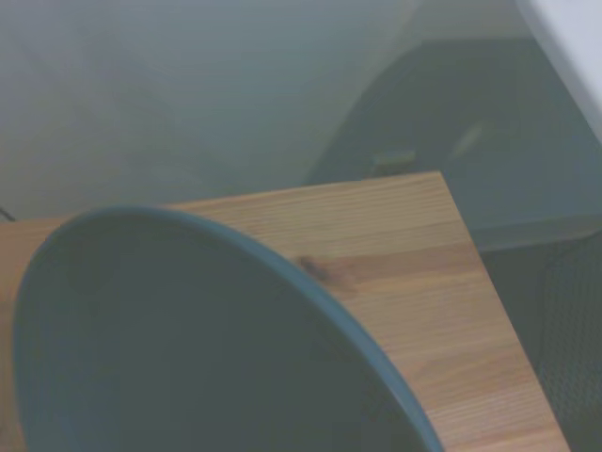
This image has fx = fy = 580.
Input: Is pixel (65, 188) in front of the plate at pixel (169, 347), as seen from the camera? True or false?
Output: false
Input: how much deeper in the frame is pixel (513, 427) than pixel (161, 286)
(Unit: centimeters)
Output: 14.3 cm
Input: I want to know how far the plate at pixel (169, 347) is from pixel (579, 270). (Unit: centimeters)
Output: 139.2 cm
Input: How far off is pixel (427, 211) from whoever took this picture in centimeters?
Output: 42.2 cm
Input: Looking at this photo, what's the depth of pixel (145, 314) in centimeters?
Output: 22.2 cm
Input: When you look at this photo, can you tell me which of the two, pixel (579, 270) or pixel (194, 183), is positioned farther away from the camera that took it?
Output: pixel (579, 270)
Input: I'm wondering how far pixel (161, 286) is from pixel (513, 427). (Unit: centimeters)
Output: 24.9 cm
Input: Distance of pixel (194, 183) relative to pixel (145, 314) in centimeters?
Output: 68.3 cm
